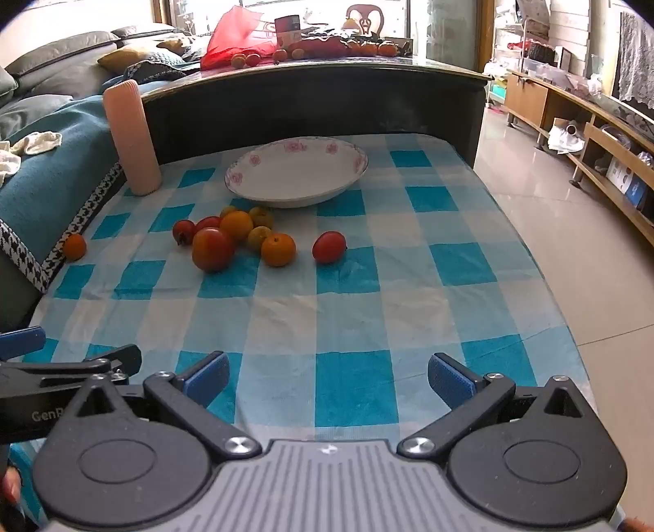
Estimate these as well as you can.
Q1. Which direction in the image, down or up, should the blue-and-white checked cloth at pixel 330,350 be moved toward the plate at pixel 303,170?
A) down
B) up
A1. B

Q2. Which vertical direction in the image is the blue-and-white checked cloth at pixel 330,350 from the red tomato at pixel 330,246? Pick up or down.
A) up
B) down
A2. B

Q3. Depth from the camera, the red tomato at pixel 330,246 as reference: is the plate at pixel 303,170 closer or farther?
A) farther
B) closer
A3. A

